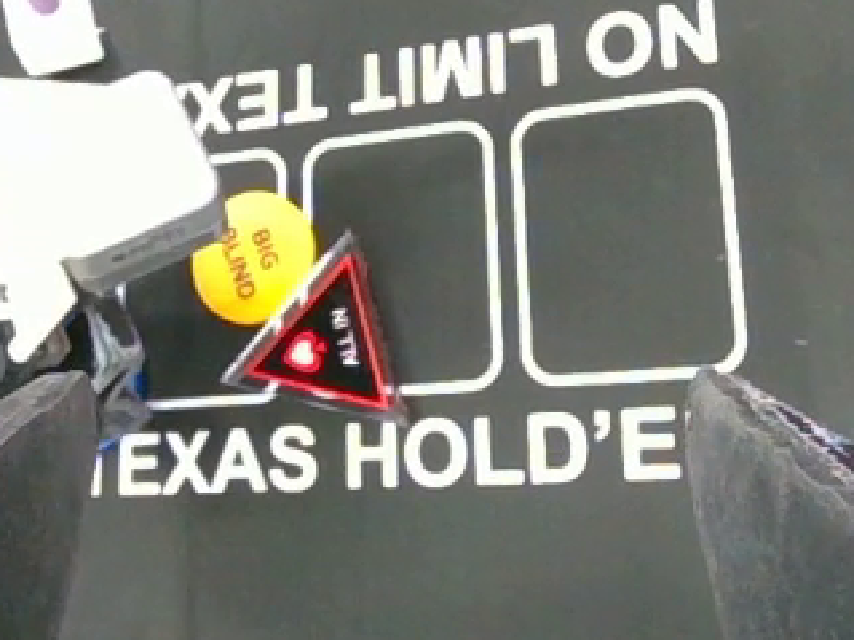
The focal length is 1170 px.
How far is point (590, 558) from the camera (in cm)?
36.5
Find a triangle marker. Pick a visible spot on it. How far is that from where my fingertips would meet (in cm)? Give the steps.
Where the fingertips would meet: pixel (378, 463), depth ≈ 14.8 cm
Triangle marker: pixel (311, 354), depth ≈ 40.6 cm
Forward = object depth - fingertip depth = 40.6 - 14.8 = 25.8 cm
Right of the fingertips ≈ -2.7 cm
Down from the fingertips ≈ 0.8 cm
Straight-line distance = sqrt(forward^2 + right^2 + down^2) = sqrt(25.8^2 + (-2.7)^2 + 0.8^2) = 26.0 cm
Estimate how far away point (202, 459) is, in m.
0.420
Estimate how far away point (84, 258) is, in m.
0.280
